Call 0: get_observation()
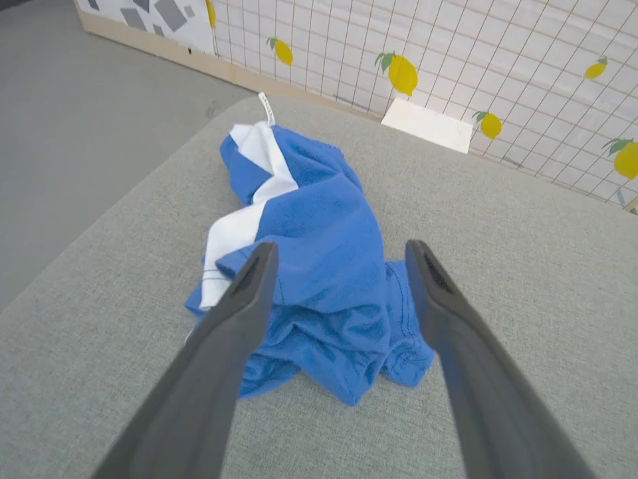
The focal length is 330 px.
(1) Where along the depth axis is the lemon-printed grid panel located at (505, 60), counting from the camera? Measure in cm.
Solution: 68.1
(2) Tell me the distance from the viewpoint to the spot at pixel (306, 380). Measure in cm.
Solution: 21.2
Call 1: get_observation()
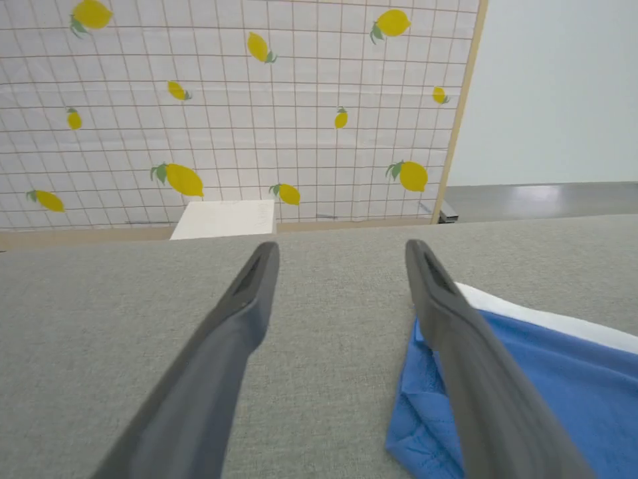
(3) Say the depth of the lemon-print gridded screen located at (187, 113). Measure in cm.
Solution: 71.3
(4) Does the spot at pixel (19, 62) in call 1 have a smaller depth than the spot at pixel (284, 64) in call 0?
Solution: Yes.
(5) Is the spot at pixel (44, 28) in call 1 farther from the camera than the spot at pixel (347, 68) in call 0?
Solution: No.
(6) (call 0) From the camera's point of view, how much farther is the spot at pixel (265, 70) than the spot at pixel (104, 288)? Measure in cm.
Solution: 69.6
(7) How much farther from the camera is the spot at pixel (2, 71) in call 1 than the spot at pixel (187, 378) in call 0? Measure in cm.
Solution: 56.3
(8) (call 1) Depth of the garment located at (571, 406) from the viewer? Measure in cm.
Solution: 18.7
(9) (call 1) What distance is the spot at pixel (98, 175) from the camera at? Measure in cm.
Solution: 77.9
